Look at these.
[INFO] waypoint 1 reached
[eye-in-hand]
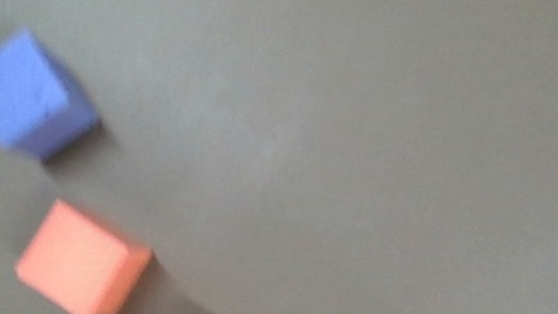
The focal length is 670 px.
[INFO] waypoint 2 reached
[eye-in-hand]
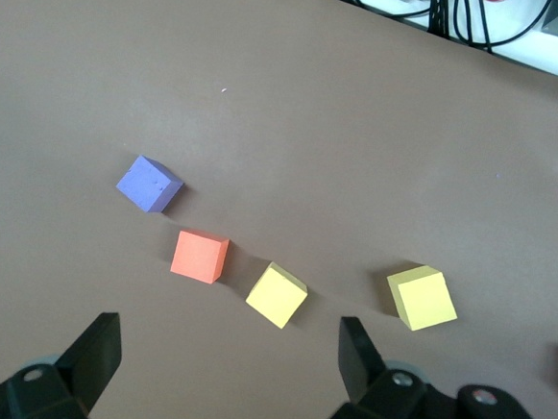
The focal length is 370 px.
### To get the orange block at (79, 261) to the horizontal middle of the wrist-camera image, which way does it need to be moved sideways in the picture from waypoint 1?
Right.

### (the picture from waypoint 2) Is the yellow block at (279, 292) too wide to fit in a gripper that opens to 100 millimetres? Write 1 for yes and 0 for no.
0

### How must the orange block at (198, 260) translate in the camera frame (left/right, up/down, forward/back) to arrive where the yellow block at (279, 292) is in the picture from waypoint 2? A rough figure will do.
112 millimetres to the right, 41 millimetres down, 14 millimetres back.

